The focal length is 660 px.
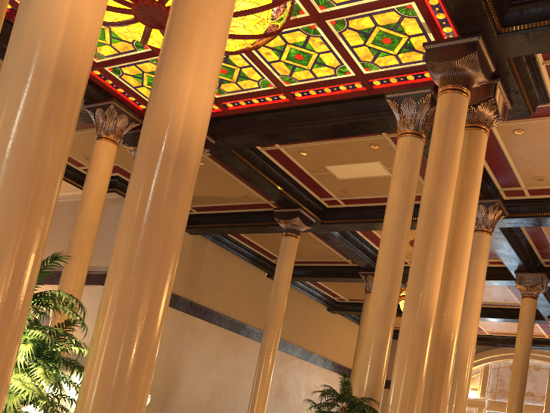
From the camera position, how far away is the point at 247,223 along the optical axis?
15209 millimetres

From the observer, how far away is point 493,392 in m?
22.1

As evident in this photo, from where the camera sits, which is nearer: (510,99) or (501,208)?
(510,99)

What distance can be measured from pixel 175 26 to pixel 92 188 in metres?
6.90

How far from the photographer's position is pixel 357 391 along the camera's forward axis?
300 inches

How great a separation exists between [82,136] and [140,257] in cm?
1012

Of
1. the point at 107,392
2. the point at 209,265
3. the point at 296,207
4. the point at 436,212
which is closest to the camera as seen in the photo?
the point at 107,392

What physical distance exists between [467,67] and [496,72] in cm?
67

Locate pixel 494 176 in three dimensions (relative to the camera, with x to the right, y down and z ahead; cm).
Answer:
(368, -50, 1121)

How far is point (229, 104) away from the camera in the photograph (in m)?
10.7

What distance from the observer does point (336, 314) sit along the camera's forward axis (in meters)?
22.7

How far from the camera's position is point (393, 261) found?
8.09m

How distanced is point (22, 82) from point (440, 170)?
5.12 meters

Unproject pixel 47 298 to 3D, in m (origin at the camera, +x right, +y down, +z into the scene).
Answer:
(-1.39, 0.57, 4.12)

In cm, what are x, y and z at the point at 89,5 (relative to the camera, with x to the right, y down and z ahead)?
(-83, -87, 323)

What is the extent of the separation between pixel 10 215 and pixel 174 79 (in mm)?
1327

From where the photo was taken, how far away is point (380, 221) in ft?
43.8

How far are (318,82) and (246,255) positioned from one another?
29.4 ft

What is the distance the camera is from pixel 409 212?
8.35m

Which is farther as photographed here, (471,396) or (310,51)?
(471,396)

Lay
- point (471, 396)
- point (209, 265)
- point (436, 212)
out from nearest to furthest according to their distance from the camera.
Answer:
1. point (436, 212)
2. point (209, 265)
3. point (471, 396)

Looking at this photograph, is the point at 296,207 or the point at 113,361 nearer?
the point at 113,361

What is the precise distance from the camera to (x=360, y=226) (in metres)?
13.8
